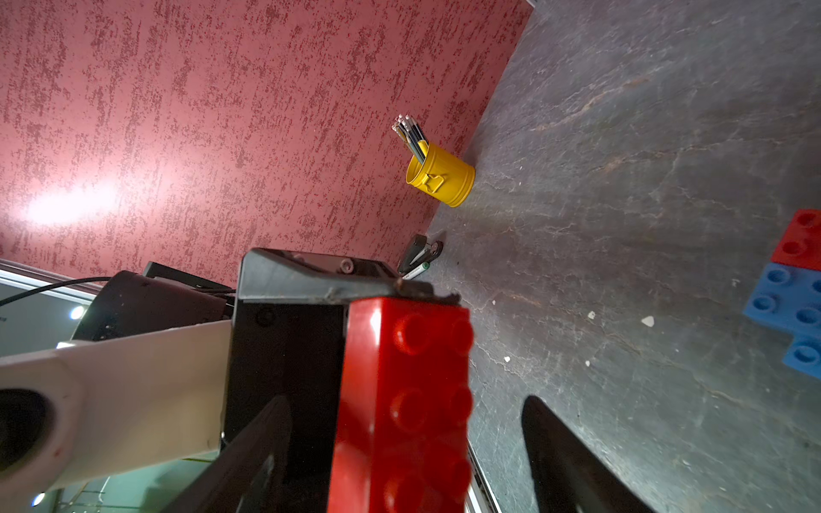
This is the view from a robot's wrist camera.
From the fingertips, the distance to the joined block seen at (400,469) comes to 3.0 centimeters.
